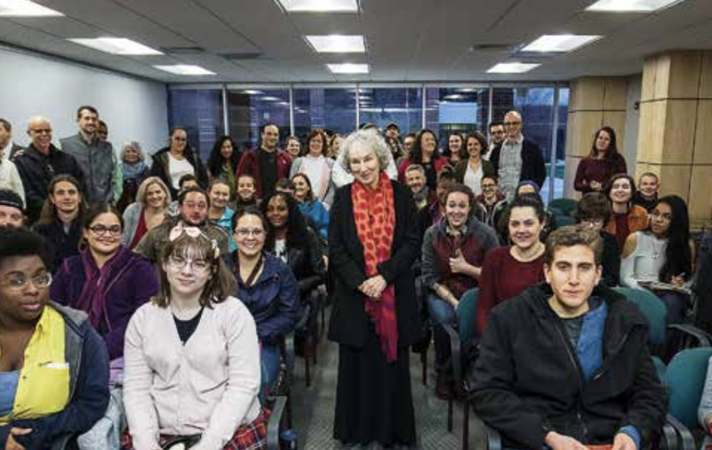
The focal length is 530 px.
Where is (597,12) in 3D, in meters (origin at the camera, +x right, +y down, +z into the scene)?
(2.08, -1.83, 4.58)

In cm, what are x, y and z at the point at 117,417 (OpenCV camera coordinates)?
(-85, 69, 190)

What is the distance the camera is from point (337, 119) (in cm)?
1164

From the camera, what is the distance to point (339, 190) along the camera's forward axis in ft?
8.67

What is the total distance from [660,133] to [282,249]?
18.5ft

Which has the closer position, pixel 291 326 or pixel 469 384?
pixel 469 384

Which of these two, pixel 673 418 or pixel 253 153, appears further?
pixel 253 153

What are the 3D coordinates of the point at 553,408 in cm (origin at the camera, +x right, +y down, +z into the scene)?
(70, 65, 188)

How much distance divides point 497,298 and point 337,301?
804 mm

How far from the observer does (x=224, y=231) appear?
3521 millimetres

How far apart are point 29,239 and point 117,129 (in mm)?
7926

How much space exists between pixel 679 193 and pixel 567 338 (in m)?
6.13

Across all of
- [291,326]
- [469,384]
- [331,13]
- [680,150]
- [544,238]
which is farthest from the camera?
[680,150]

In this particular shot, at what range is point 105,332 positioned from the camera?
2.41 metres

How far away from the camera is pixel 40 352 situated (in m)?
1.73

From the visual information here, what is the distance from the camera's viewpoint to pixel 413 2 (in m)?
4.20

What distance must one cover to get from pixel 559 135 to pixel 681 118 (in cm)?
445

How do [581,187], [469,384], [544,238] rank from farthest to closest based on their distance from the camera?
1. [581,187]
2. [544,238]
3. [469,384]

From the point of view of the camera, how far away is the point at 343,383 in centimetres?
271

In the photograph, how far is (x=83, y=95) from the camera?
789 cm

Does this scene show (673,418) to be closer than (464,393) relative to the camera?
Yes

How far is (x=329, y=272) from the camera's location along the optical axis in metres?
3.18

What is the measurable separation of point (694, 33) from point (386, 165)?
186 inches
